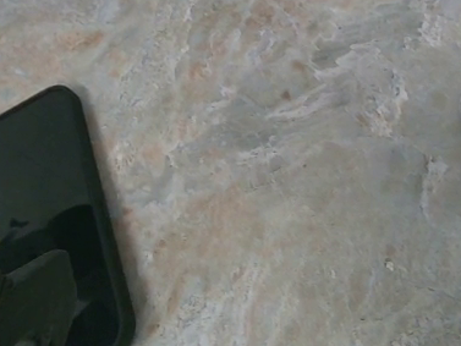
Question: With the camera turning leftward, would whatever is at the centre of the current view leave the shot later or earlier than the phone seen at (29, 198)? Format: JSON
Answer: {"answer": "earlier"}

Question: If the gripper moved a little to the right in this view, would it get closer to the phone? Format: JSON
Answer: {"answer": "no"}

